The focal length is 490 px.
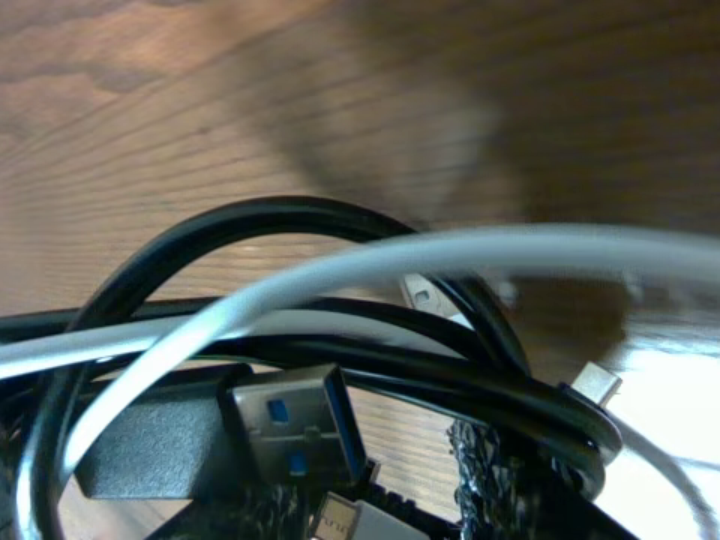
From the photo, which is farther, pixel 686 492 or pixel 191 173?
pixel 191 173

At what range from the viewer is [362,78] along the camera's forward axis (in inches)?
4.00

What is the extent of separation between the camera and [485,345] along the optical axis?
8.2cm

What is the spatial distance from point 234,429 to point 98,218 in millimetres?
150

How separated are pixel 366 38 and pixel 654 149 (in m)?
0.06

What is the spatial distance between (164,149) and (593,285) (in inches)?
5.00

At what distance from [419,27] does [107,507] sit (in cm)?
44.0

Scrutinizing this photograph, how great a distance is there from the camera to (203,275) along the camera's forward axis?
168 millimetres

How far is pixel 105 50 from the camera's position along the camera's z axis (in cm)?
14.7

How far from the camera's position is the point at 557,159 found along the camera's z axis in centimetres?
8.6

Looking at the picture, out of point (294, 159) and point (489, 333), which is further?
point (294, 159)

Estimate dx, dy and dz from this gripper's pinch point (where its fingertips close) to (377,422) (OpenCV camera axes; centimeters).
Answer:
(0.2, 1.1, 5.2)

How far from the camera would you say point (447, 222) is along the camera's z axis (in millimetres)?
104

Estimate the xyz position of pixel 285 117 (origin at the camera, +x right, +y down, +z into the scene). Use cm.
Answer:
(-1.8, -3.7, 11.8)

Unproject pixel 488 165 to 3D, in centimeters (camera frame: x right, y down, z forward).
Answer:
(2.5, -2.0, 9.4)

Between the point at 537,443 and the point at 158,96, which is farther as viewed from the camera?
the point at 158,96

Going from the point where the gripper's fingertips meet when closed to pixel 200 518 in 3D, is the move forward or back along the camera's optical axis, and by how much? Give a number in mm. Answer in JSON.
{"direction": "back", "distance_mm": 35}

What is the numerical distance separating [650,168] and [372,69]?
5.6cm

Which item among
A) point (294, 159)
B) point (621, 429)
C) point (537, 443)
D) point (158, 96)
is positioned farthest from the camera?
point (158, 96)

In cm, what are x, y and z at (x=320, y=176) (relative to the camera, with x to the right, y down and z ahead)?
(-1.0, -2.3, 11.9)

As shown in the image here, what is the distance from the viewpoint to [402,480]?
15.1 cm

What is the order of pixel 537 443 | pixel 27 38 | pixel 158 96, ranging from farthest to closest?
pixel 27 38, pixel 158 96, pixel 537 443

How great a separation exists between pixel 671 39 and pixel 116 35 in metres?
0.14

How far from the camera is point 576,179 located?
0.09 meters

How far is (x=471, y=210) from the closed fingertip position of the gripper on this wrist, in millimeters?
51

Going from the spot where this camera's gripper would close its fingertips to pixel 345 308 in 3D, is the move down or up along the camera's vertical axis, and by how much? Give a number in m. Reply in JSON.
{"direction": "up", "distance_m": 0.028}

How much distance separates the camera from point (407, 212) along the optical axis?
4.29 inches
